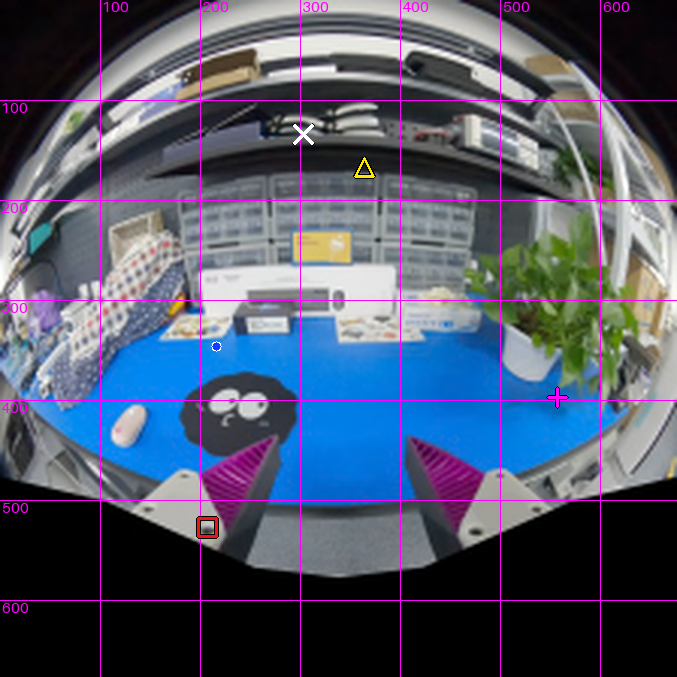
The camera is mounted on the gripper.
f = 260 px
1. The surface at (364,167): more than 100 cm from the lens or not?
No.
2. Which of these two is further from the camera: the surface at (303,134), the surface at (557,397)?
The surface at (303,134).
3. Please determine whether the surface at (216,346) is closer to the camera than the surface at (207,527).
No.
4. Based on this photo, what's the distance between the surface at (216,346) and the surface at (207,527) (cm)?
Around 59.2 cm.
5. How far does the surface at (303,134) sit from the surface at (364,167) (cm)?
Around 26.7 cm.
